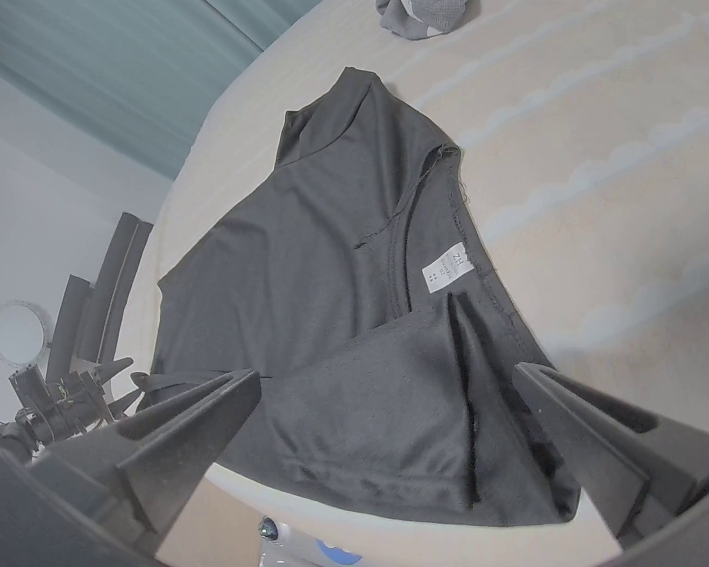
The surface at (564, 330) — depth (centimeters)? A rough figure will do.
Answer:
12 cm
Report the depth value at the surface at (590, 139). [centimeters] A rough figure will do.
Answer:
12 cm
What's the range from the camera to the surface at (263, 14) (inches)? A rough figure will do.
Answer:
37 in
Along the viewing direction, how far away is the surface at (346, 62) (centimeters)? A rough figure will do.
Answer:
35 cm
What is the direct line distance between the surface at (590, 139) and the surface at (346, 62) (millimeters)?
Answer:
380 mm
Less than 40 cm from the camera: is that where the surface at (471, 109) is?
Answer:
yes
